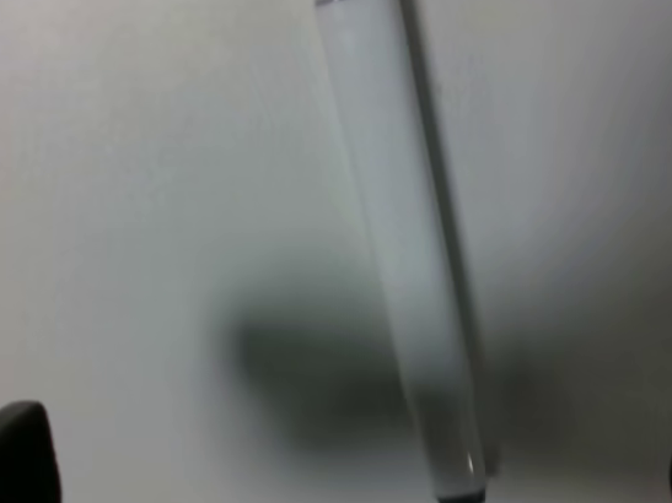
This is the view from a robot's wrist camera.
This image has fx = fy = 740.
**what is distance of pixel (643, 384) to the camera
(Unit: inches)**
7

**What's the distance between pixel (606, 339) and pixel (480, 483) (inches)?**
2

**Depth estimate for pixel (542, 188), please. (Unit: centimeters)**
17

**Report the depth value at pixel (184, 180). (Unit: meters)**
0.17

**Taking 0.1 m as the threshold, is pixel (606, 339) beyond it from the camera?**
Yes

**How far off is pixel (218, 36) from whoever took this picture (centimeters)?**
16

